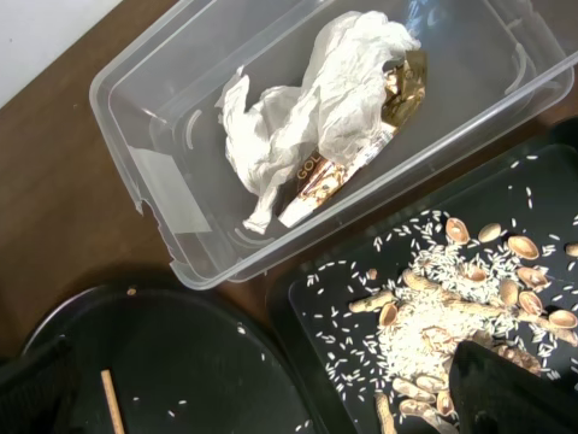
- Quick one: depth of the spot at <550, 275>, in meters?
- 0.298 meters.
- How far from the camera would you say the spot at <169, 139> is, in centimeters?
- 37.9 centimeters.
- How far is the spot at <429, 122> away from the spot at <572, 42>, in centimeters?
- 10.9 centimeters.
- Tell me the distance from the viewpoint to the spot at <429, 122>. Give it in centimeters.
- 32.6 centimeters.
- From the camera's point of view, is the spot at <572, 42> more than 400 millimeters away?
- No.
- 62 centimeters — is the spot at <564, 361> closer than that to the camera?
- Yes.
